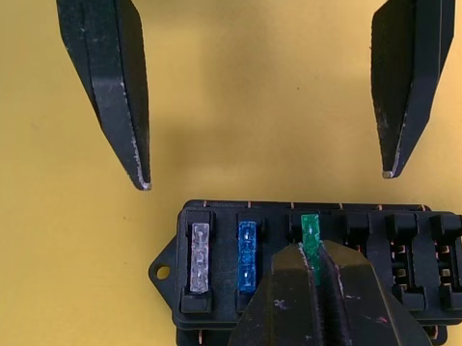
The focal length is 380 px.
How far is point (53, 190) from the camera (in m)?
0.128
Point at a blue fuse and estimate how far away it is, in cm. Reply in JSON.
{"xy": [246, 278], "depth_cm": 11.1}
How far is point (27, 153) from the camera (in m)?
0.130
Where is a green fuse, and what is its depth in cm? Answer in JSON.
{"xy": [311, 231], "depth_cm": 10.2}
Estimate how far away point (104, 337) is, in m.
0.118
